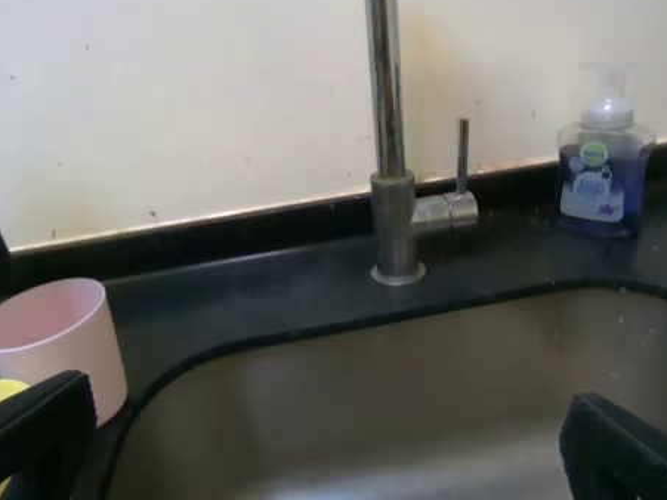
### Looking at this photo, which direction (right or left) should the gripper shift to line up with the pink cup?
Left.

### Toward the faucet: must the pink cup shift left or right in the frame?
Right.

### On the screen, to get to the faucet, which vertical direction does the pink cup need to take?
Up.

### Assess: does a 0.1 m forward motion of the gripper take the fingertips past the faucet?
No.

